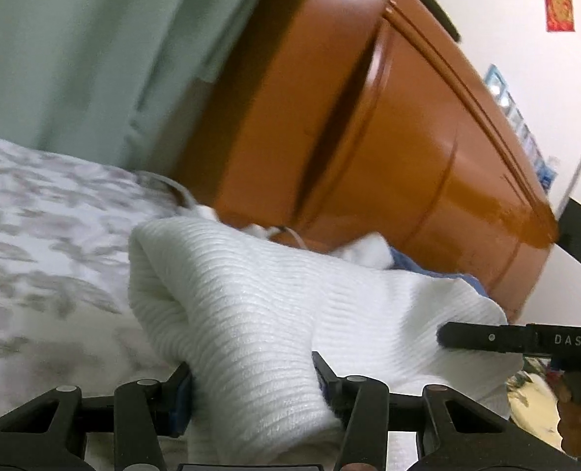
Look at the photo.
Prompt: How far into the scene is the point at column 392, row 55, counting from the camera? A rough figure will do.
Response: 535 mm

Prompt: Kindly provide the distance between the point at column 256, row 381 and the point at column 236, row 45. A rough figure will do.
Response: 555 mm

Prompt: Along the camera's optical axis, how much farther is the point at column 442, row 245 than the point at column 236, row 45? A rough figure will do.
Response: 276 mm

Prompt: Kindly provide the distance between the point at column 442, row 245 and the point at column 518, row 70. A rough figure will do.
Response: 789 mm

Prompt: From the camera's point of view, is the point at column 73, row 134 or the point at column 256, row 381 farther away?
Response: The point at column 73, row 134

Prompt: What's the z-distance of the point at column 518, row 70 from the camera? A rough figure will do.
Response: 1008 mm

